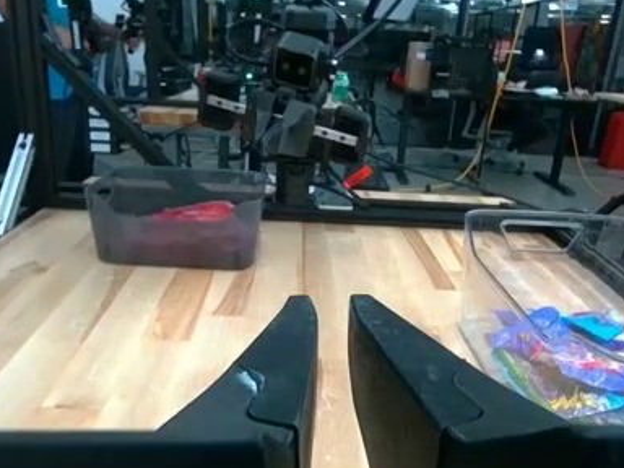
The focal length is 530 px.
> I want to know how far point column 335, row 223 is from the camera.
Roughly 75.9 centimeters from the viewpoint.
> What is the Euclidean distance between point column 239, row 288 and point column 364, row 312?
Straight line: 46.0 centimeters.
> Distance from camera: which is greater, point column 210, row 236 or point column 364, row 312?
Point column 210, row 236, it's more distant.
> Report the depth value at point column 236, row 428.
It's 5.7 centimeters away.
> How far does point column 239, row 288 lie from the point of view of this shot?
54.7 centimeters from the camera.
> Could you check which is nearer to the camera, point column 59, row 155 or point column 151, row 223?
Point column 151, row 223 is closer.
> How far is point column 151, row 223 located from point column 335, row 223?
Straight line: 28.3 centimeters.
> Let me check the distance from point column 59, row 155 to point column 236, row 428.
About 78.0 centimeters, straight-line.
